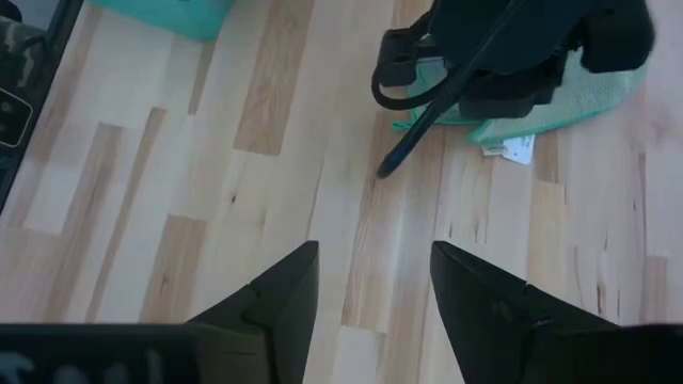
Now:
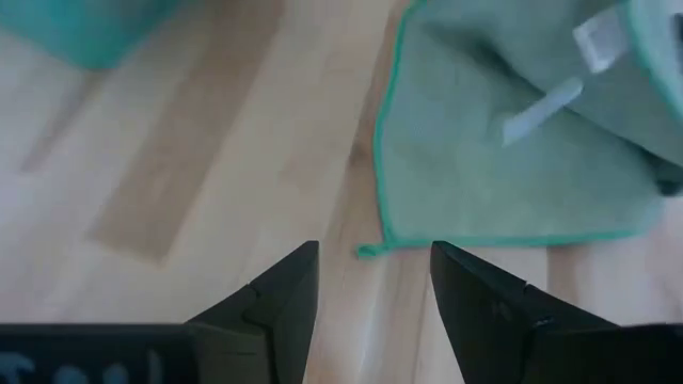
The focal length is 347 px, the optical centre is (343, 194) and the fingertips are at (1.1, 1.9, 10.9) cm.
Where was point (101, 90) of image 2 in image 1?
[215, 52]
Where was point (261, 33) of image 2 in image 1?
out of view
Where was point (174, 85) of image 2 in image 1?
[258, 41]
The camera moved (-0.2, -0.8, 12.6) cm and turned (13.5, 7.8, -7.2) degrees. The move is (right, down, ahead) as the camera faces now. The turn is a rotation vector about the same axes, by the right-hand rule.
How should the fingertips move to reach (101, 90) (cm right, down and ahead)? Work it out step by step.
In image 1: (215, 52)
Lens distortion: small
Corrected for the turn = (215, 52) rotated by (-13.5, -7.8, 7.2) degrees = (184, 118)
Parallax in x = 184 - 101 = 83 px
Pixels from centre = 184 - 343 = -159 px
Depth = (focal length × move right - pixels from centre × move ahead) / parallax = (347 × (-0.2) - (-159) × 12.6) / 83 = (-69.4 - (-2003.4)) / 83 = 1934 / 83 = 23.3 cm
Right of the camera ≈ -16.4 cm
Down from the camera ≈ -7.1 cm
Offset = (right, down, depth) - fingertips = (-16.4, -7.1, 23.3) - (1.1, 1.9, 10.9) = (-17.5, -9.0, 12.4) cm
Between the fingers? no
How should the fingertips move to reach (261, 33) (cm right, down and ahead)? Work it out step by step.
In image 1: out of view, so can't triangulate
Depth ≈ 28.9 cm
Right of the camera = (x - centre x) × depth / focal length = (261 - 343) × 28.9 / 347 = -6.8 cm
Down from the camera = (y - centre y) × depth / focal length = (33 - 194) × 28.9 / 347 = -13.4 cm
Offset = (right, down, depth) - fingertips = (-6.8, -13.4, 28.9) - (1.1, 1.9, 10.9) = (-7.9, -15.3, 18.0) cm
Between the fingers? no
